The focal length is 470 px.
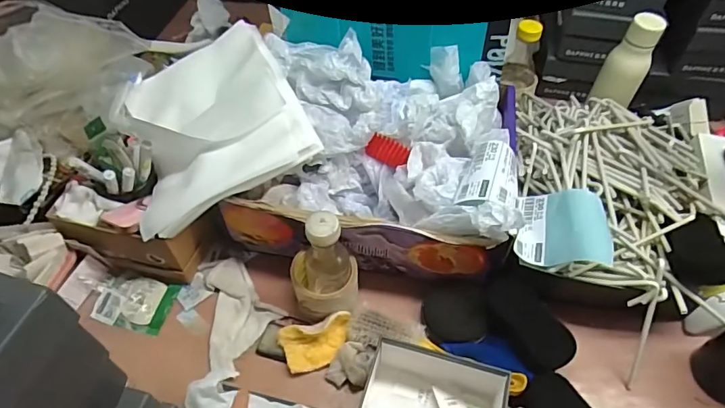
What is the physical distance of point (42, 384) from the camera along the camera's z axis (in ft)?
0.994

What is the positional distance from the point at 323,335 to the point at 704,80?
31.47 inches

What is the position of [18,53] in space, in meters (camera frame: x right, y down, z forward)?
(-0.561, -0.246, 0.775)

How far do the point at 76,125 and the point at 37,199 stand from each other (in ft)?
0.457

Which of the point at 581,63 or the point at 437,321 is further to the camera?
the point at 581,63

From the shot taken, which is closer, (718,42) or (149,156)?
(149,156)

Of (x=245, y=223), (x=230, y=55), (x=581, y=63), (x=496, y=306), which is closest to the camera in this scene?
(x=496, y=306)

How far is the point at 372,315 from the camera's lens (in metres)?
0.642

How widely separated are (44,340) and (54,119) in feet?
1.810

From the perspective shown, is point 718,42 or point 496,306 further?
point 718,42

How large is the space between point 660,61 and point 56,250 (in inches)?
39.93

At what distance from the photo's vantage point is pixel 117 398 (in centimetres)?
42.4

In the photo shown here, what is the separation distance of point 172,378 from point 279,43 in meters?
0.513

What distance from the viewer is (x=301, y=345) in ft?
2.092

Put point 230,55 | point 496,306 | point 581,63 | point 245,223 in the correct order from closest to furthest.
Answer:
point 496,306 < point 245,223 < point 230,55 < point 581,63

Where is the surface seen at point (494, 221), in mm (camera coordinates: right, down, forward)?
(154, 20, 552)

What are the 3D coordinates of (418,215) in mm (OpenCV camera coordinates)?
(74, 16, 627)

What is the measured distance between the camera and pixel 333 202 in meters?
0.678

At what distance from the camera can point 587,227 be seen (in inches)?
23.20

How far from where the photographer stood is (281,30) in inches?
29.71

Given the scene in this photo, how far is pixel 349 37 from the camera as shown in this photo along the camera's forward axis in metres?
0.714

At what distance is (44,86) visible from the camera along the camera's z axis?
0.747 metres

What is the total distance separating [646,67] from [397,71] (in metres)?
0.397
